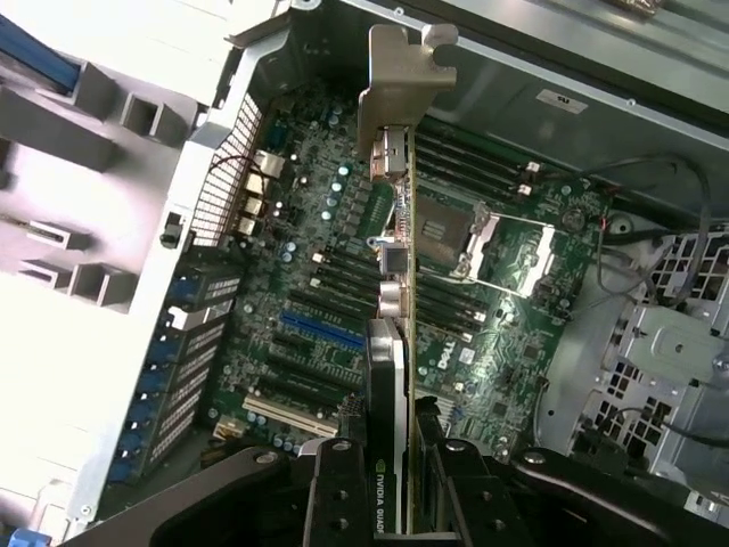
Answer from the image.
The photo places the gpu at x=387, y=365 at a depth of 136 mm.
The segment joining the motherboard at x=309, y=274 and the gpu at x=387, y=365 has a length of 272 mm.
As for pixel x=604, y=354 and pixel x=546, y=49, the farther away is pixel x=604, y=354.
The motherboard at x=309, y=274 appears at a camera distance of 400 mm.
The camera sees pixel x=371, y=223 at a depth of 400 mm.
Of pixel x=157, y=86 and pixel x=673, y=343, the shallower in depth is pixel x=673, y=343.
